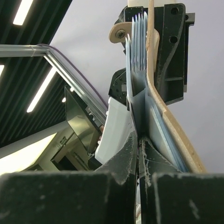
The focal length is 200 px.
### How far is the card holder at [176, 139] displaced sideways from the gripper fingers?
It comes to 2.0 centimetres to the right.

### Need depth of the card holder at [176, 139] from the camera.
Roughly 10.1 centimetres.

